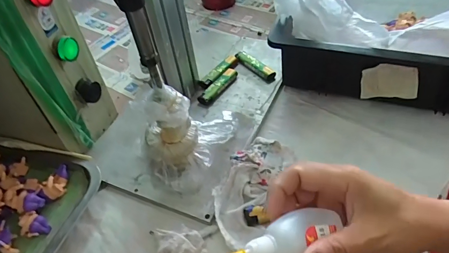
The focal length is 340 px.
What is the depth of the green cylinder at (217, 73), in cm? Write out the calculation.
Opposite edges: (200, 86), (236, 57)
Actual size ≈ 7.4 cm
Size in the image = sqrt((236 - 200)^2 + (86 - 57)^2) = 46 px
Depth = focal length * actual size / size in the image = 340 * 7.4 / 46 = 54.7 cm
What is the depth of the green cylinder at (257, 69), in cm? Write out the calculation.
Opposite edges: (237, 52), (274, 79)
Actual size ≈ 7.4 cm
Size in the image = sqrt((274 - 237)^2 + (79 - 52)^2) = 46 px
Depth = focal length * actual size / size in the image = 340 * 7.4 / 46 = 54.7 cm
